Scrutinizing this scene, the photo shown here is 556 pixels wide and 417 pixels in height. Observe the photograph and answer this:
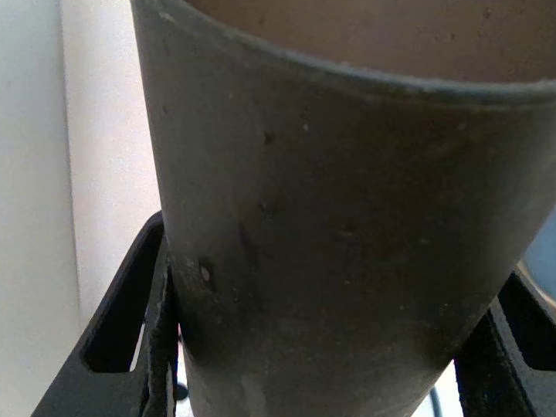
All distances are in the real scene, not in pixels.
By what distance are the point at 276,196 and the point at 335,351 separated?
1.73 inches

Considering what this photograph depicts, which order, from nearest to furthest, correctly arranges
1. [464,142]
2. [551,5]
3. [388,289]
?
[464,142] < [388,289] < [551,5]

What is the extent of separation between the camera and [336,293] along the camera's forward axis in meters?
0.09

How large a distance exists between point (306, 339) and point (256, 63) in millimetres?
60

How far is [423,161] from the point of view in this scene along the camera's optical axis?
0.225 ft

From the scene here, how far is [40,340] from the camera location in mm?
138

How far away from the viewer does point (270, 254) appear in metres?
0.09

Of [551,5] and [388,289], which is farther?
[551,5]

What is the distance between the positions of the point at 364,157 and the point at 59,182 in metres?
0.08

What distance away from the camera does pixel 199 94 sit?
0.07 meters

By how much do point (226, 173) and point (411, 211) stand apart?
29 mm

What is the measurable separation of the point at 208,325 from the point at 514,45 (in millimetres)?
101

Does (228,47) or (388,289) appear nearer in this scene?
(228,47)

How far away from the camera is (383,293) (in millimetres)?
90

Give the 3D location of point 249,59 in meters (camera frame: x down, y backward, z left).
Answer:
(-0.020, -0.067, 0.004)

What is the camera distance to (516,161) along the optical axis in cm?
7.1

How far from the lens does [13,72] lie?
0.10m

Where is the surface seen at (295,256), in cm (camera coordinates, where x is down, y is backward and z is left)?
(0.8, -8.7, -0.3)

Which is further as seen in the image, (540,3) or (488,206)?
(540,3)

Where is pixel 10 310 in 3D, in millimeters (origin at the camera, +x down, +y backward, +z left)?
(26, -126, 70)

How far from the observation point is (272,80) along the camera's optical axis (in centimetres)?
6.6

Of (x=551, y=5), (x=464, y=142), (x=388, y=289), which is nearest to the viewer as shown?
(x=464, y=142)

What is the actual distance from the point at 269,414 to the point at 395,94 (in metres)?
0.10
